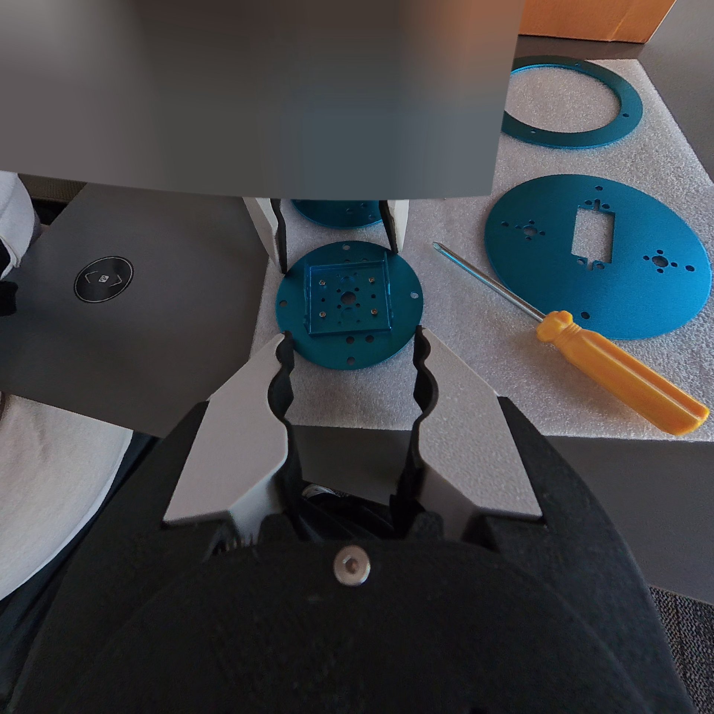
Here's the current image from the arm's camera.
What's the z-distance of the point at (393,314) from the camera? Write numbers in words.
sixteen centimetres
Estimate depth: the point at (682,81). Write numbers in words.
twenty-four centimetres
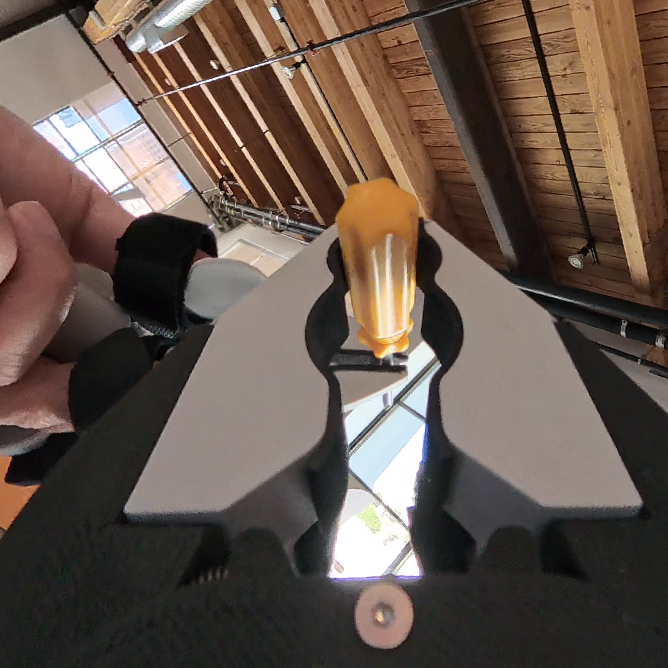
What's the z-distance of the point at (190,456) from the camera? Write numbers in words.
eight centimetres
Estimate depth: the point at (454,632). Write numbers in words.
five centimetres
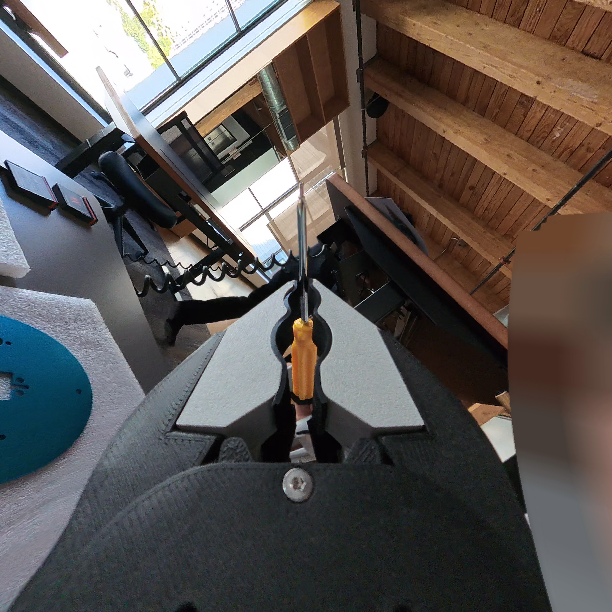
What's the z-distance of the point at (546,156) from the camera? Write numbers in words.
two hundred thirty-seven centimetres
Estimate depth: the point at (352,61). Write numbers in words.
three hundred seventeen centimetres
